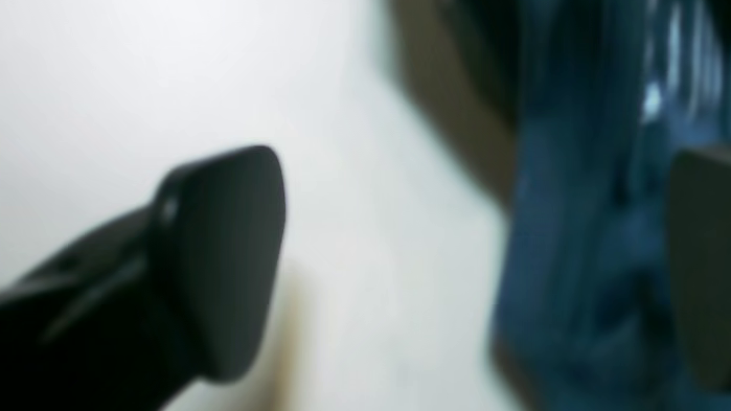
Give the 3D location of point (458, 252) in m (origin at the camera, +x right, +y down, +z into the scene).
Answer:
(0.028, 0.014, 0.167)

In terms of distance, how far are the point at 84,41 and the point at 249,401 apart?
0.103 meters

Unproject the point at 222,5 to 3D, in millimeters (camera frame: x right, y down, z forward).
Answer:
(-39, -56, 172)

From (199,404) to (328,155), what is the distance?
0.239 feet

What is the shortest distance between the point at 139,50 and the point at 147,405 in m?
0.115

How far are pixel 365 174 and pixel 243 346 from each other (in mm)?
84

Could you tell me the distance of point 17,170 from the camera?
15.7cm

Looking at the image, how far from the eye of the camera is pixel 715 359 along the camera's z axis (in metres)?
0.070

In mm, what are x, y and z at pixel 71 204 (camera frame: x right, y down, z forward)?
(-71, 0, 157)

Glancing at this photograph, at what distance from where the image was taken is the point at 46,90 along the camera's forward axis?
162mm

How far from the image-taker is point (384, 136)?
0.562ft

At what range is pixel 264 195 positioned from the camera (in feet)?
0.329

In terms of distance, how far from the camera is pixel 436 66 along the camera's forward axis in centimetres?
17.5

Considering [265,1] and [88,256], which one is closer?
[88,256]

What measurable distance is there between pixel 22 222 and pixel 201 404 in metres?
0.061

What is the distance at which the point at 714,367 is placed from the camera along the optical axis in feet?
0.232

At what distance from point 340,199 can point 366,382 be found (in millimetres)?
51

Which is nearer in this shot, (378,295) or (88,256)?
(88,256)

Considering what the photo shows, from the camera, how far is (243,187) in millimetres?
93

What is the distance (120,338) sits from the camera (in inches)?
2.84

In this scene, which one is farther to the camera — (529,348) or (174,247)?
(529,348)
